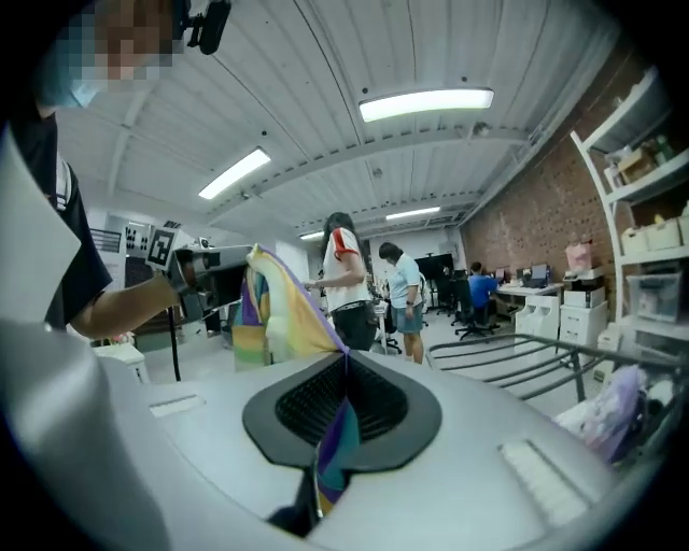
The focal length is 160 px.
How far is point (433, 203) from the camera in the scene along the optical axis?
336.1 cm

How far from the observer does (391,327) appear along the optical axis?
7.593ft

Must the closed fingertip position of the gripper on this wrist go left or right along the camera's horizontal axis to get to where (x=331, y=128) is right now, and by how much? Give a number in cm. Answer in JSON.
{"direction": "left", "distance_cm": 17.4}

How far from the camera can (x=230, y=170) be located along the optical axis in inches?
53.74

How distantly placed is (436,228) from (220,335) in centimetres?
626.9

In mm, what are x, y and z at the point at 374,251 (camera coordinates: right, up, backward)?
(846, 637, -4983)

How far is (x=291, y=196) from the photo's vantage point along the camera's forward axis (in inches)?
110.67

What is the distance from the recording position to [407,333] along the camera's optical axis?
1620 millimetres

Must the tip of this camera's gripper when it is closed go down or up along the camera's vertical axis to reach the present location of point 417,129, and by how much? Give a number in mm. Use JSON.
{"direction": "up", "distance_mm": 1805}

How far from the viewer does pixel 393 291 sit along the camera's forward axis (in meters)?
1.720

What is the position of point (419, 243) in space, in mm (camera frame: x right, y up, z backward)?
(2152, 833, -4558)

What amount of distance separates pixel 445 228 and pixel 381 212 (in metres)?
2.203

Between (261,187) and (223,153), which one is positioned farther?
(261,187)

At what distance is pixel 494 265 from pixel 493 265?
4.5 centimetres

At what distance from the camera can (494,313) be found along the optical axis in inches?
83.23

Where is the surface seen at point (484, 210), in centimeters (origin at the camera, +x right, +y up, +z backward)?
(311.8, 138.8, -288.3)

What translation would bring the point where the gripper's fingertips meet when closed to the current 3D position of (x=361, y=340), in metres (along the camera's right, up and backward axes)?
(0.084, -0.319, -0.727)

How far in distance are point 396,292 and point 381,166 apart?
6.437ft

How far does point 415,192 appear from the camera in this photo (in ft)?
10.140

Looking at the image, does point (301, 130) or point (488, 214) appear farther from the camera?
point (488, 214)

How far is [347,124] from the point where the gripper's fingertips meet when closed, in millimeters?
2177

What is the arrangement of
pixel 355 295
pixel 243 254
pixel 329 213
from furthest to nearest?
1. pixel 329 213
2. pixel 355 295
3. pixel 243 254

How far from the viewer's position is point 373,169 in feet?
7.628

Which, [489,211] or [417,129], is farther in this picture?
[489,211]

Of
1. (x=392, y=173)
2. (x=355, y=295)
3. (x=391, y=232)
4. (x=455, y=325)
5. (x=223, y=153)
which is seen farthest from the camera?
(x=391, y=232)

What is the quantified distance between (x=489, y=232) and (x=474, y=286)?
1766mm

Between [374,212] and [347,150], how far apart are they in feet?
6.704
